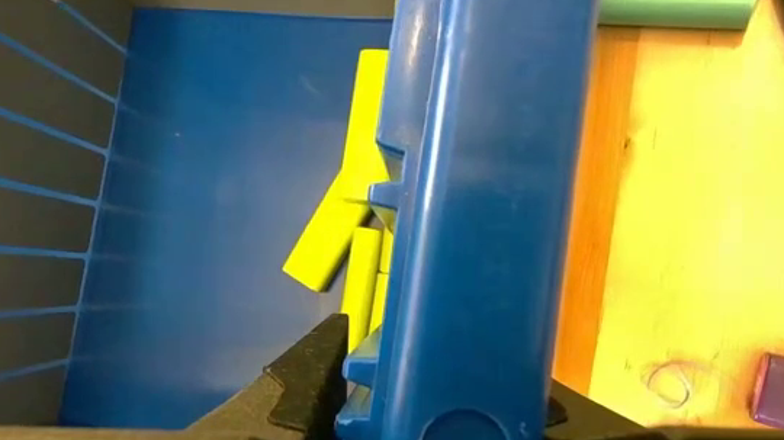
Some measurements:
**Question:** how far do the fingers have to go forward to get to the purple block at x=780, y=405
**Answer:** Roughly 36 millimetres.

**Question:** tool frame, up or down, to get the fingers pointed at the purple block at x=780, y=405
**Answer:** Down.

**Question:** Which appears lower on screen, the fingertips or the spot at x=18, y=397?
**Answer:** The spot at x=18, y=397.

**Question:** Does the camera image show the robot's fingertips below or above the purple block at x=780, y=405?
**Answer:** Above.

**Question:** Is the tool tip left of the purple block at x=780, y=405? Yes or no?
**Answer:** Yes.

